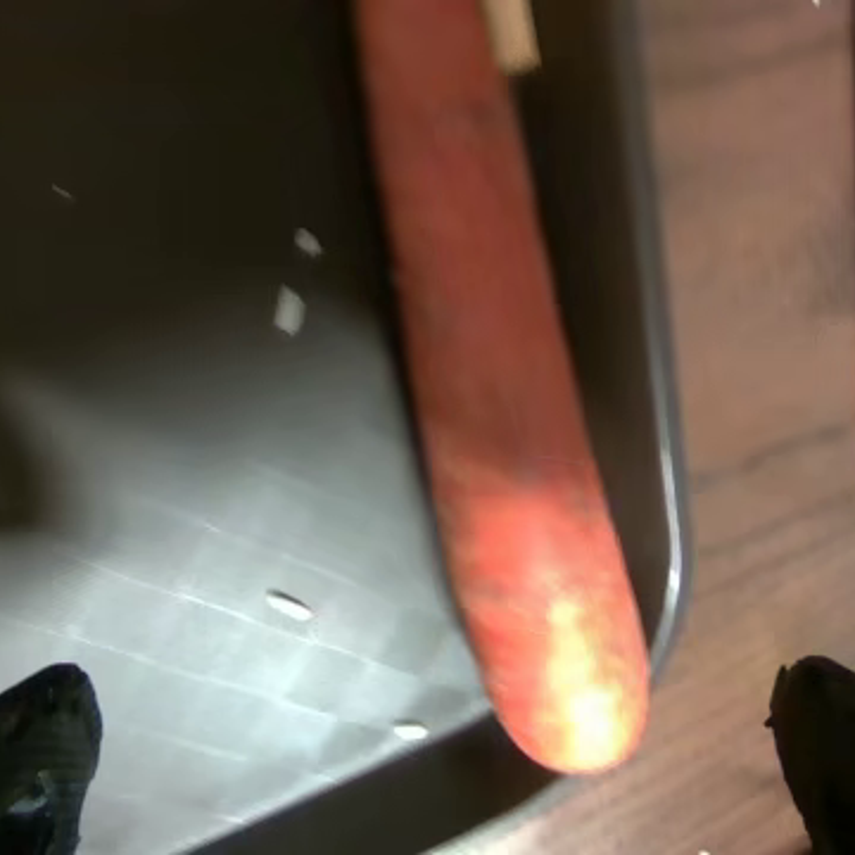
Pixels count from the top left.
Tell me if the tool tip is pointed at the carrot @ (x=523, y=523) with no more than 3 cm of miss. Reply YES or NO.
YES
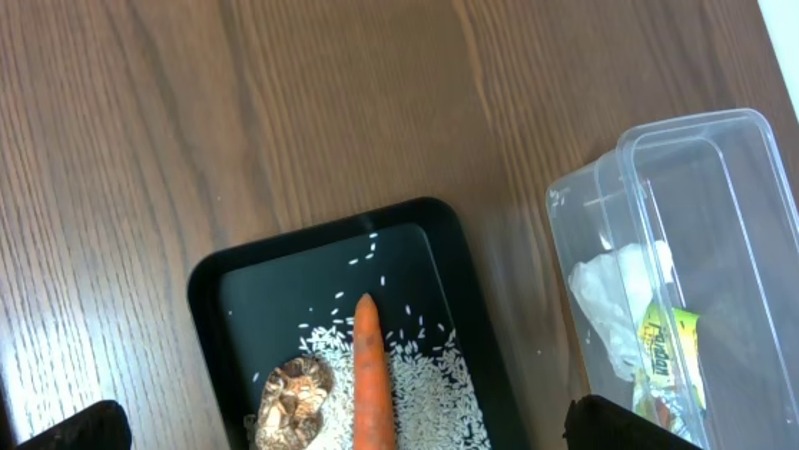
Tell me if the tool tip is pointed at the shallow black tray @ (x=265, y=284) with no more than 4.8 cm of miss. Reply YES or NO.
NO
